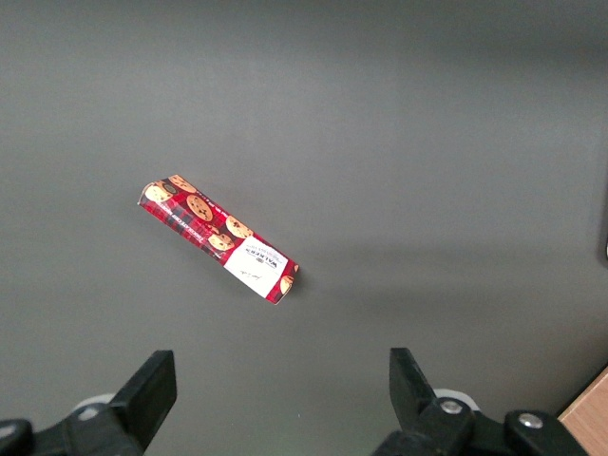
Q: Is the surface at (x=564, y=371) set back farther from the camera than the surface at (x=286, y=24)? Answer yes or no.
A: Yes.
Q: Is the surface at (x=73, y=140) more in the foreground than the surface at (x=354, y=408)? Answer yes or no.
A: Yes.
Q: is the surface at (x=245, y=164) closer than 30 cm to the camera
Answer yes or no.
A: No.
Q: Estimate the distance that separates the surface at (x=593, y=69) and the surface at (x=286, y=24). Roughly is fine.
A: 44 cm.
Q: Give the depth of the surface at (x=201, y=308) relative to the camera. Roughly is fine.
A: 59 cm.
